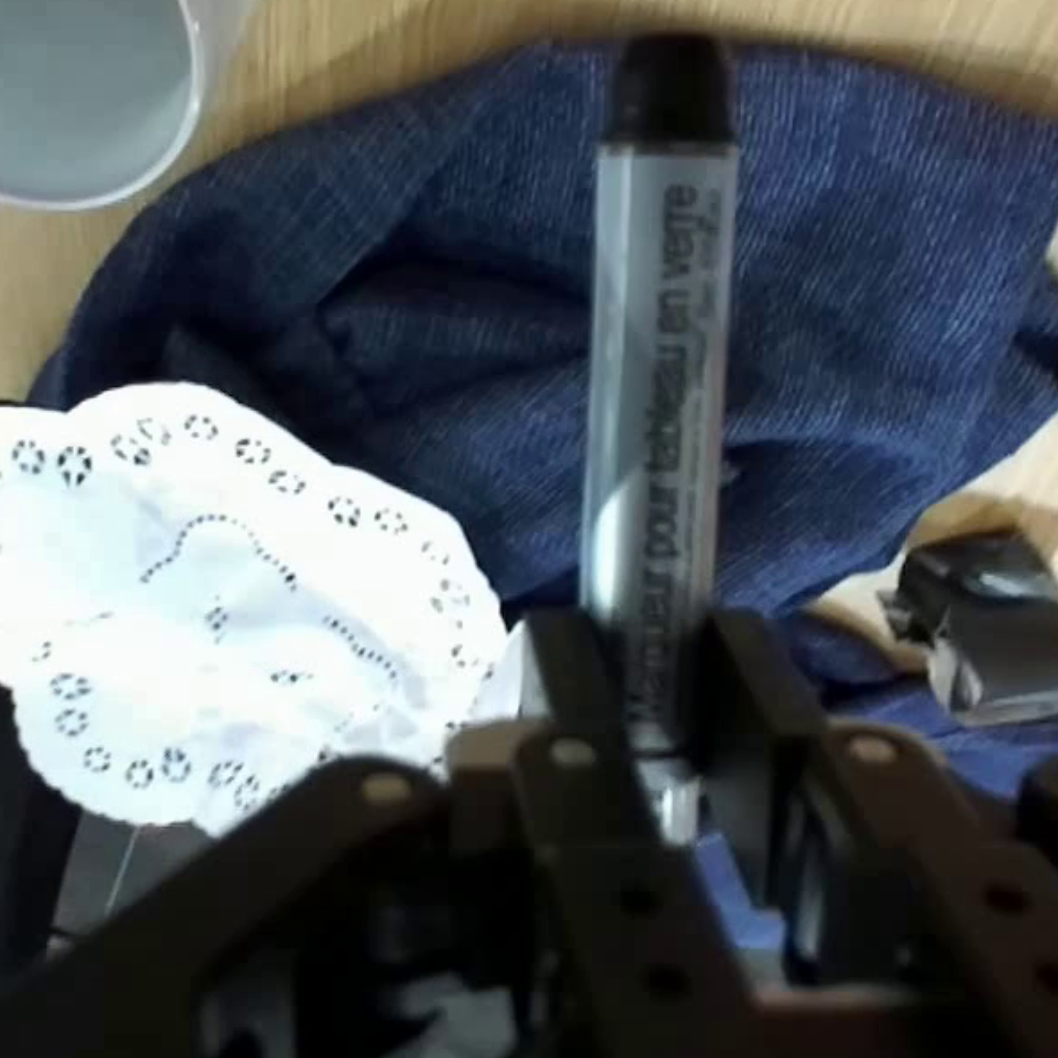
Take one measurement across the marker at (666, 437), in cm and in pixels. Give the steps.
Physical size ≈ 1.6 cm
Endpoints: (586, 433), (719, 441)
Size in the image = √((719 - 586)² + (441 - 433)²) = 133 px
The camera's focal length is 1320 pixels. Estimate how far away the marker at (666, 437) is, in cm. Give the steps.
Depth = focal length · physical size / size in the image = 1320 · 1.6 / 133 = 15.9 cm
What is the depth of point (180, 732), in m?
0.522
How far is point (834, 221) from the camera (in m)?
0.406
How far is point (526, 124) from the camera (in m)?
0.394
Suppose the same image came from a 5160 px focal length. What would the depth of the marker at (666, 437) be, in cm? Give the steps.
Depth = focal length · physical size / size in the image = 5160 · 1.6 / 133 = 62.1 cm
